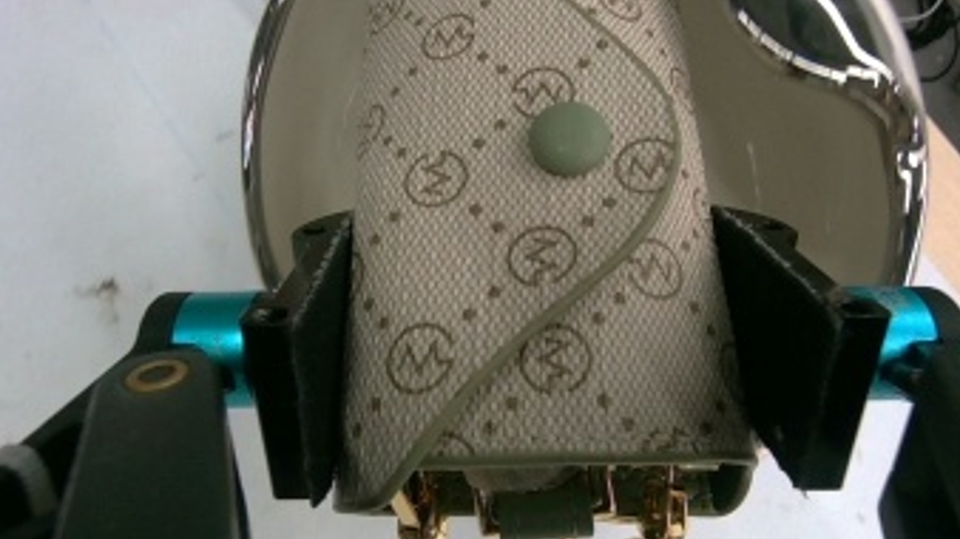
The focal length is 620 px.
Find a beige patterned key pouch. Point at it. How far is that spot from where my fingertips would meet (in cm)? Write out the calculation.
Where the fingertips would meet: pixel (536, 324), depth ≈ 11.2 cm
Beige patterned key pouch: pixel (541, 344), depth ≈ 8.8 cm
Forward = object depth - fingertip depth = 8.8 - 11.2 = -2.4 cm
Right of the fingertips ≈ -0.1 cm
Down from the fingertips ≈ 0.1 cm
Total distance = √(forward² + right² + down²) = √((-2.4)² + (-0.1)² + 0.1²) = 2.4 cm
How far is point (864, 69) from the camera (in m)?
0.099
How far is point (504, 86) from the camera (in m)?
0.099
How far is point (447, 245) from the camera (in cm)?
9.2
